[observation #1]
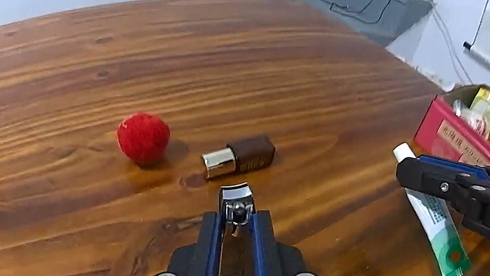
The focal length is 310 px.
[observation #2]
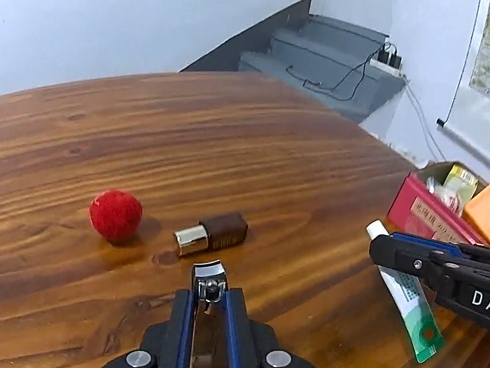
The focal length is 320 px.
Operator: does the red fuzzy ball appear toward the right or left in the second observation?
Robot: Left.
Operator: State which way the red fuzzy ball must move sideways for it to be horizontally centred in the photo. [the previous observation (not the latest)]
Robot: Right.
